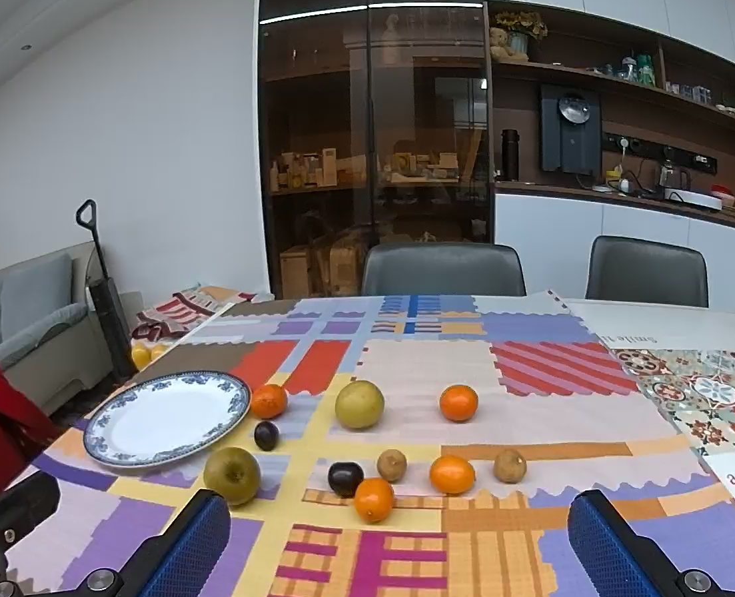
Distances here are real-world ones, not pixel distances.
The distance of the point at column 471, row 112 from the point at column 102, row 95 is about 1.927 meters.
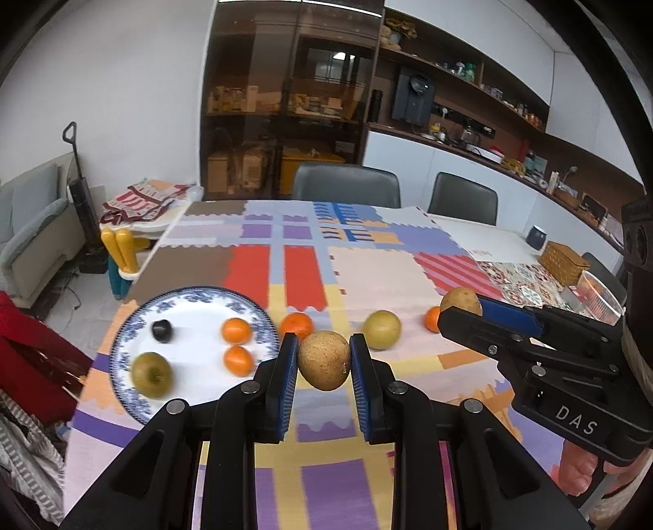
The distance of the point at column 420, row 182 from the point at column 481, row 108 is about 1.047 meters.
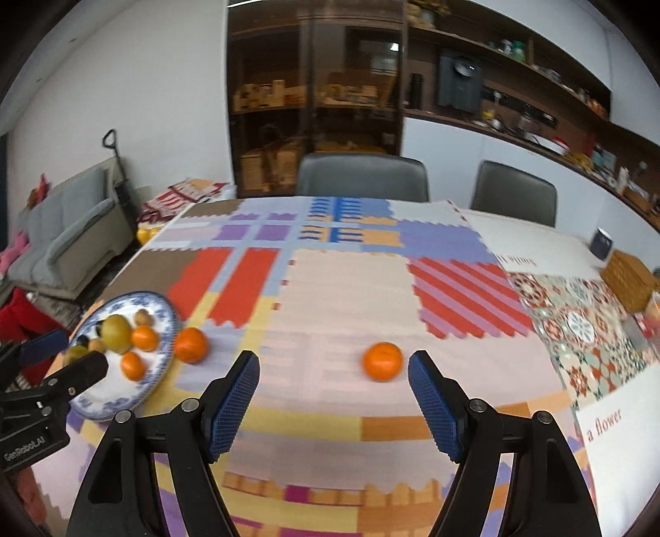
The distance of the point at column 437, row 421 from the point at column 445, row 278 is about 0.333 meters.
